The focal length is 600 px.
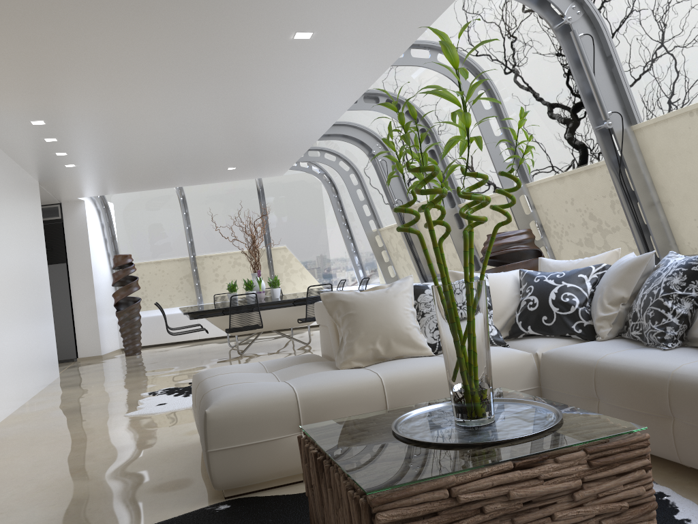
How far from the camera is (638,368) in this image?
2.71 meters

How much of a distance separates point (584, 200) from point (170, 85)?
3965 millimetres

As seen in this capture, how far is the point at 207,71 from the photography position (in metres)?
5.26

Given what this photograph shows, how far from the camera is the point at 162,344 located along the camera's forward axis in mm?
12407

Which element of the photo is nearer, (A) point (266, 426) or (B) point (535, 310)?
(A) point (266, 426)

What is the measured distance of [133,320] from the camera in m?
10.8

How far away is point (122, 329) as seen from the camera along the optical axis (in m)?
10.8

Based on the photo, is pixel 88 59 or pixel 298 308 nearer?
pixel 88 59

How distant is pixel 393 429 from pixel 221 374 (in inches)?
71.9

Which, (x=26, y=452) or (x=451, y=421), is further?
(x=26, y=452)

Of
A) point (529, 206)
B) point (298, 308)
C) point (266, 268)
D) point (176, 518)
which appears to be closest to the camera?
point (176, 518)

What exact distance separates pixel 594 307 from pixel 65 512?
3032mm

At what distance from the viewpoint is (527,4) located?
4.74 m

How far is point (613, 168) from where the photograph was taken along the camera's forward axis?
4899 mm

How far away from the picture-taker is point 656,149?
15.4ft

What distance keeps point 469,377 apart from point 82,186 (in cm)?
907

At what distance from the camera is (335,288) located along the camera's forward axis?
12712 mm

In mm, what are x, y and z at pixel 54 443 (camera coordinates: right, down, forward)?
(-2224, 1374, 4571)

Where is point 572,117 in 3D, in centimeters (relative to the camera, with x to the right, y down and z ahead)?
(203, -131, 547)

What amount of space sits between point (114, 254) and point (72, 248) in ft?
3.66

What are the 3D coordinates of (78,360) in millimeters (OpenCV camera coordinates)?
(-4914, 1791, 10991)

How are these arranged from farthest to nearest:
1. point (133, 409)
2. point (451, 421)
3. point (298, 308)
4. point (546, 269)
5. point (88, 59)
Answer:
point (298, 308) > point (133, 409) > point (88, 59) > point (546, 269) > point (451, 421)

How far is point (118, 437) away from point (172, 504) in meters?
1.80
